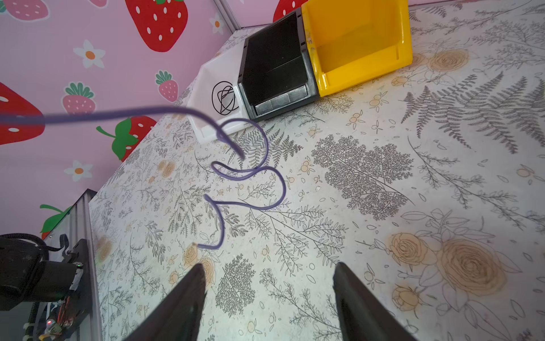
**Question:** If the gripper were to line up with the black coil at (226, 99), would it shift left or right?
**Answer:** The black coil at (226, 99) is positioned to the gripper's left.

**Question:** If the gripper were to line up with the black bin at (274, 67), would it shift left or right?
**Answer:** The black bin at (274, 67) is positioned to the gripper's right.

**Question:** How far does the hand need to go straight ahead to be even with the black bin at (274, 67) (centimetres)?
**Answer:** Projected onto the approach axis, the distance from the fingertips to the black bin at (274, 67) comes to 41.9 cm.

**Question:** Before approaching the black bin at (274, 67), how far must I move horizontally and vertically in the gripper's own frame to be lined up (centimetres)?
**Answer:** The in-plane displacement from the gripper axis to the black bin at (274, 67) amounts to 1.7 cm to the right and 7.8 cm up.

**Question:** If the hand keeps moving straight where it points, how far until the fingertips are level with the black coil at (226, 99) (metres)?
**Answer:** The approach depth from the fingertips to the black coil at (226, 99) is about 0.430 m.

